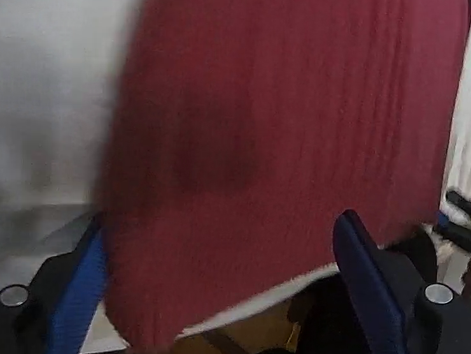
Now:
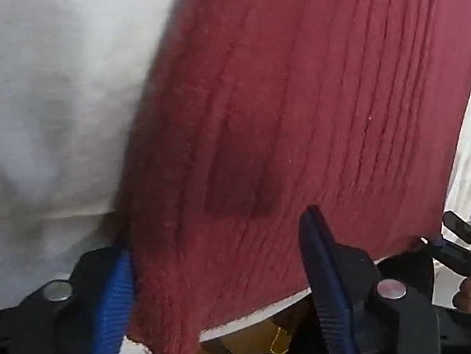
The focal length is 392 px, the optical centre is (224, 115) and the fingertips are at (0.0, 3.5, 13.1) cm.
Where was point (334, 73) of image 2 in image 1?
[300, 72]
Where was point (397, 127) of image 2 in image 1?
[377, 118]
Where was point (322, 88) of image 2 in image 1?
[288, 88]
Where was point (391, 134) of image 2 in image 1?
[372, 125]
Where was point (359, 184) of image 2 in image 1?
[339, 174]
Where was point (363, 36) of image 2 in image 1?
[329, 33]
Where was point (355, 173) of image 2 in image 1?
[334, 163]
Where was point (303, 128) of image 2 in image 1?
[266, 127]
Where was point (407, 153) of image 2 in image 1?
[391, 142]
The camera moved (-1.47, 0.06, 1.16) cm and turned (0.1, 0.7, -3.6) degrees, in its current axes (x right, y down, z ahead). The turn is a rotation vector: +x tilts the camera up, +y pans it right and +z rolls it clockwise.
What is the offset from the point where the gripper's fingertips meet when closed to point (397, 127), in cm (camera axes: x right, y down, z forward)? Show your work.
In image 1: (377, 118)
Lens distortion: too large to triangulate
Depth ≈ 22.3 cm
Right of the camera ≈ 10.6 cm
Down from the camera ≈ 0.7 cm
Offset = (right, down, depth) - fingertips = (10.6, 0.7, 22.3) - (0.0, 3.5, 13.1) = (10.6, -2.8, 9.2) cm
Between the fingers? no
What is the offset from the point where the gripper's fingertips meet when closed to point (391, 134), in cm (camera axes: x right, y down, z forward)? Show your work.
In image 1: (372, 125)
Lens distortion: too large to triangulate
Depth ≈ 21.7 cm
Right of the camera ≈ 9.9 cm
Down from the camera ≈ 1.1 cm
Offset = (right, down, depth) - fingertips = (9.9, 1.1, 21.7) - (0.0, 3.5, 13.1) = (9.9, -2.4, 8.6) cm
Between the fingers? no
